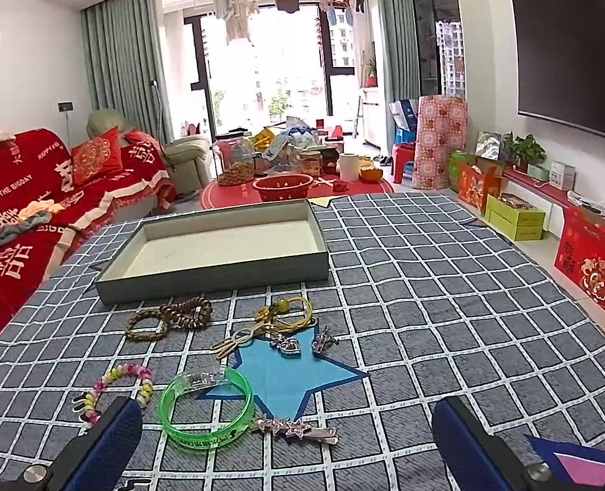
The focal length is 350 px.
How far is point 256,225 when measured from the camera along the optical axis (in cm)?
57.0

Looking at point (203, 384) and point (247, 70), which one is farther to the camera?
point (247, 70)

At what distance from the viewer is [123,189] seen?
68.47 inches

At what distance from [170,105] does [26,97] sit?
166.1 centimetres

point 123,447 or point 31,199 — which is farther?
point 31,199

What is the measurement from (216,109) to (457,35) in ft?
10.98

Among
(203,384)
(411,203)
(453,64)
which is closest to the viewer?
(203,384)

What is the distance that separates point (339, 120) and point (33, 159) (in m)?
4.05

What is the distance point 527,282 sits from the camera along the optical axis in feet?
1.18

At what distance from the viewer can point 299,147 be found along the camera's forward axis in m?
1.52

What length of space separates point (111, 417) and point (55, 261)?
4.180 ft

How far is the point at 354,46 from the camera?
4194mm

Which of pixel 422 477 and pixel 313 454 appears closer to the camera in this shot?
pixel 422 477

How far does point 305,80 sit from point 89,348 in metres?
4.85

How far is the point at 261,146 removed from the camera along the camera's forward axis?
171.2 cm

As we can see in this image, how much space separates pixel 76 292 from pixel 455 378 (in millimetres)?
491

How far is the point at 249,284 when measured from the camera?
390mm

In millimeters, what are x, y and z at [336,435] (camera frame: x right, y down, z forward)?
(25, 128, 207)

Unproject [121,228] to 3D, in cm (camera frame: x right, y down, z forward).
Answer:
(-38.0, -4.8, 65.8)

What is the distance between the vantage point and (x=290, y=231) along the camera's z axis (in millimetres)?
539

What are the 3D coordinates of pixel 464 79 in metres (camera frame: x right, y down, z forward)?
(1.306, -1.406, 2.354)

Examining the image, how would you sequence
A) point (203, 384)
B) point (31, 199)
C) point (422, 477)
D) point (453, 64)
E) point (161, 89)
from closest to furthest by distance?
point (422, 477) → point (203, 384) → point (31, 199) → point (453, 64) → point (161, 89)

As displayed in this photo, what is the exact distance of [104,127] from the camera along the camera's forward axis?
236.9 cm
